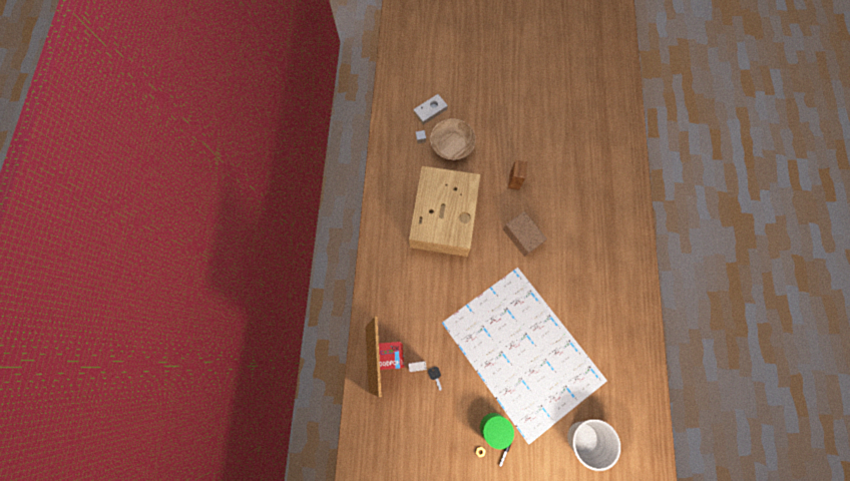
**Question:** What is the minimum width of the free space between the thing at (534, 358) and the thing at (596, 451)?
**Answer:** 0.02 meters

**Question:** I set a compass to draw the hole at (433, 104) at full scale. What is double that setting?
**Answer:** 0.02 meters

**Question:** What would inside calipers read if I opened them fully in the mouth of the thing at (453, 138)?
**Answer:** 0.10 meters

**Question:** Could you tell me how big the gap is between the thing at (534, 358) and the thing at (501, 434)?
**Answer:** 0.01 meters

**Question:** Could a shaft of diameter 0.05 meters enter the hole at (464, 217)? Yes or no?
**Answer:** no

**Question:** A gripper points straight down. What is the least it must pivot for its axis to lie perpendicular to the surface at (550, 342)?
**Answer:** 0 deg

